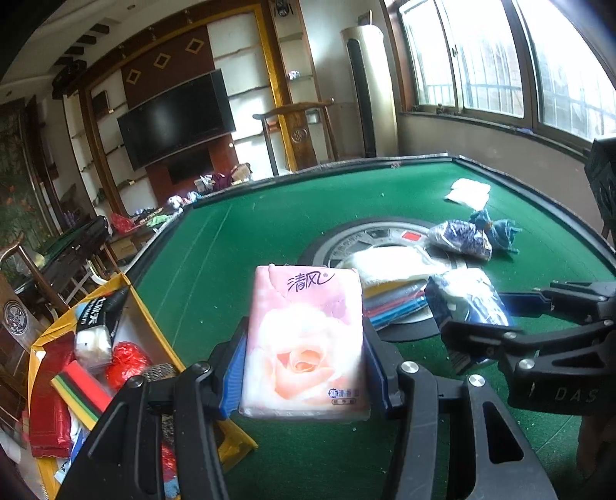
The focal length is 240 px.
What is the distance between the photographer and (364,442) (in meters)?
0.120

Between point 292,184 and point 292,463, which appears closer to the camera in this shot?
point 292,463

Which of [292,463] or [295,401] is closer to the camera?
[295,401]

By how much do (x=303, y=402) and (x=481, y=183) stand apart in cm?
57.4

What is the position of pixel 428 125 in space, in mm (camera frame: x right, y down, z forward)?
(968, -1066, 1461)

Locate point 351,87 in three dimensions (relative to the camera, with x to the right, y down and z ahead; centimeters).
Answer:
(42.2, -159.0, 173.3)

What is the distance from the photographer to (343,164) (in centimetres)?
61.8

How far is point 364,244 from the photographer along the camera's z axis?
12.01 inches

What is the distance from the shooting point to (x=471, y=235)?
0.235 metres

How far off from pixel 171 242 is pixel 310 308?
17.65 inches

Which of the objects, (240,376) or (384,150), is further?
(384,150)

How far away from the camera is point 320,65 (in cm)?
160.7

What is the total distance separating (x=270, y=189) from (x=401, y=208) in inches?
13.25

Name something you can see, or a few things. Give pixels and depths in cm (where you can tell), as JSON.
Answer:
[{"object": "black-white pack", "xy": [96, 330]}, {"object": "yellow box", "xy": [154, 330], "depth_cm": 17.9}, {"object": "pink rose-print tissue pack", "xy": [304, 338], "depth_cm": 9.7}]

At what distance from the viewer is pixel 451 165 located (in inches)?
21.40

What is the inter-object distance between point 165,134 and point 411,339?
8.280ft

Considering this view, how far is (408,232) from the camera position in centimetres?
31.0

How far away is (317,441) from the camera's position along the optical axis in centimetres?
12.7
